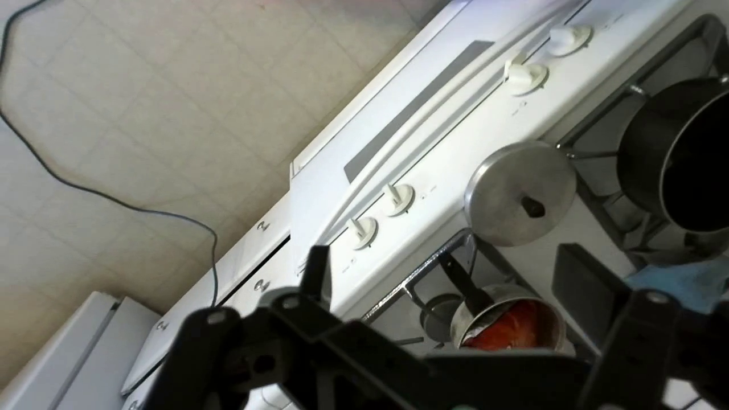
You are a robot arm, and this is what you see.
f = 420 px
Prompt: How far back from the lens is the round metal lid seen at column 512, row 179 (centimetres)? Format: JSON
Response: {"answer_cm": 53.4}

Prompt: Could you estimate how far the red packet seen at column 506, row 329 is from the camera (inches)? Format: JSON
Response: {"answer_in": 22.4}

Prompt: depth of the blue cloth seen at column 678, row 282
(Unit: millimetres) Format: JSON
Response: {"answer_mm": 638}

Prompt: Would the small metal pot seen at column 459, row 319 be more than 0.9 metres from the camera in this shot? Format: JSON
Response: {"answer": false}

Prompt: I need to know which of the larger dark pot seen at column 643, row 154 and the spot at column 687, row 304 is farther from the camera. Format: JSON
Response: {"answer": "spot at column 687, row 304"}

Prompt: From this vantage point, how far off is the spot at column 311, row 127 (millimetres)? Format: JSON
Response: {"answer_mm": 1429}

